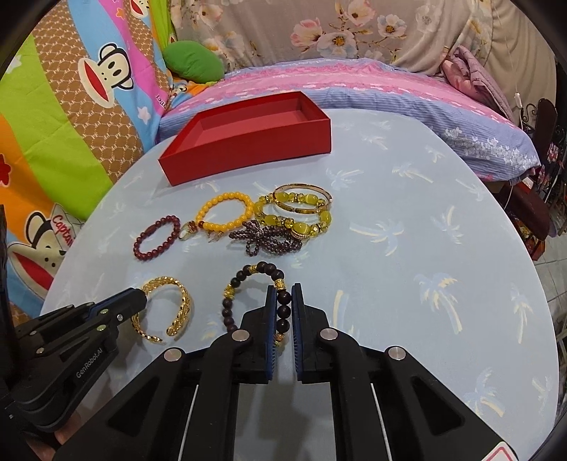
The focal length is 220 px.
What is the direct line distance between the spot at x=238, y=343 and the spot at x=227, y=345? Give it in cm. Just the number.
0.4
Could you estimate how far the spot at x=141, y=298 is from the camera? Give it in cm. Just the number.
14.8
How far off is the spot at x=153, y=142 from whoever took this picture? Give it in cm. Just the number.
50.0
